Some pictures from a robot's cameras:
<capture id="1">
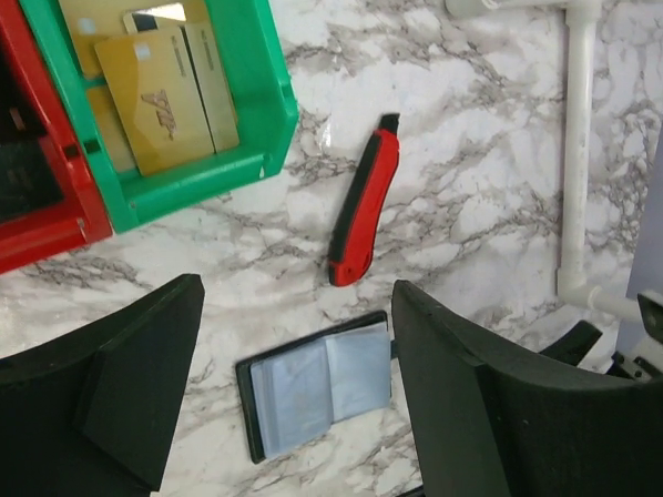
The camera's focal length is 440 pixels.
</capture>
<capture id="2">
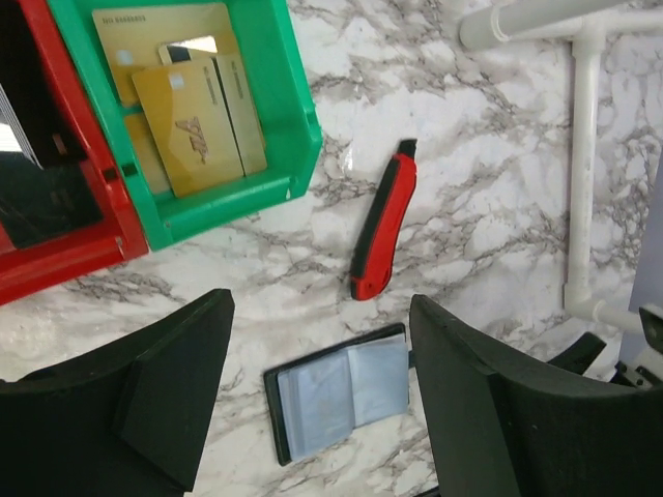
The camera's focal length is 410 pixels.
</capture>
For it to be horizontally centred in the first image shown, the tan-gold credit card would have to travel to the right.
